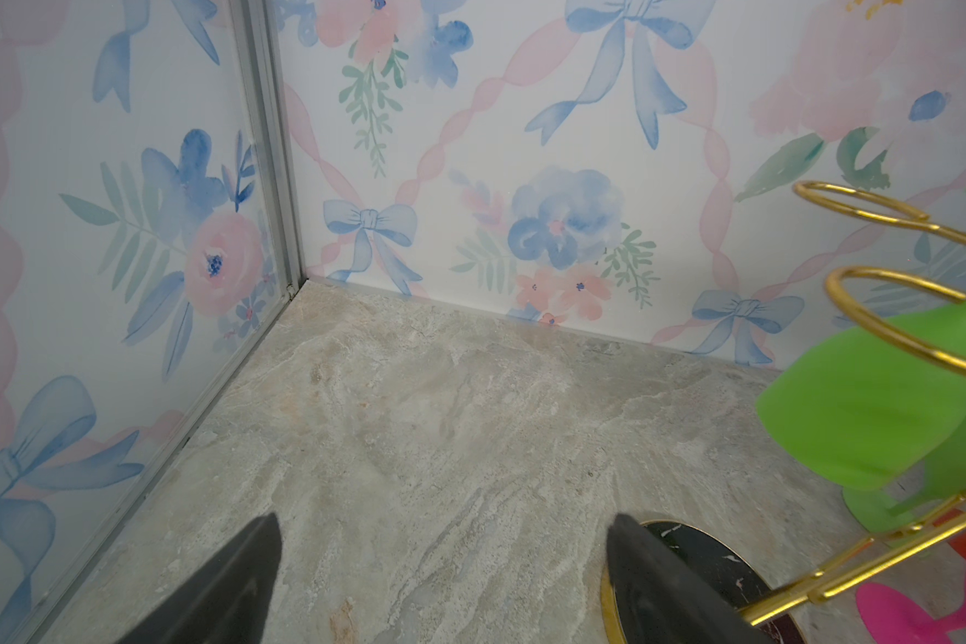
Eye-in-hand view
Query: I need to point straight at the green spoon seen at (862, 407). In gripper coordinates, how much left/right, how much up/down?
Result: 26.7 cm right, 6.0 cm down.
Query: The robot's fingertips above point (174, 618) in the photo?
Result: Yes.
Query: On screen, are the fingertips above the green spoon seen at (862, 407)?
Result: No.
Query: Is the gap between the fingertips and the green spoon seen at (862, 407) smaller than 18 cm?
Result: No.
